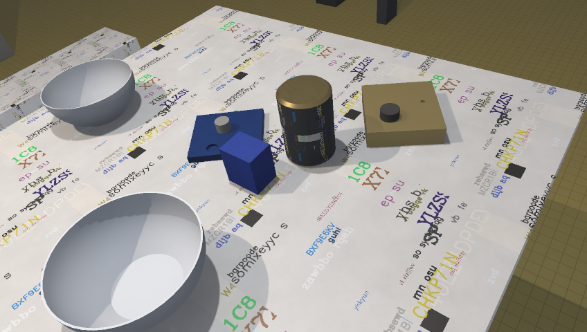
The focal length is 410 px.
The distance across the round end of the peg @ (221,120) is 2.4 centimetres.
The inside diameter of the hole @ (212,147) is 1.8 centimetres.
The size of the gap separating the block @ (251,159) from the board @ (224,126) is 1.2 centimetres.
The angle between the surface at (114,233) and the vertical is 32°.
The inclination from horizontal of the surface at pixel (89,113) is 79°.
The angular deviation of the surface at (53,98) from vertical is 18°.
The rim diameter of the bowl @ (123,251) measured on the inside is 16.2 centimetres.
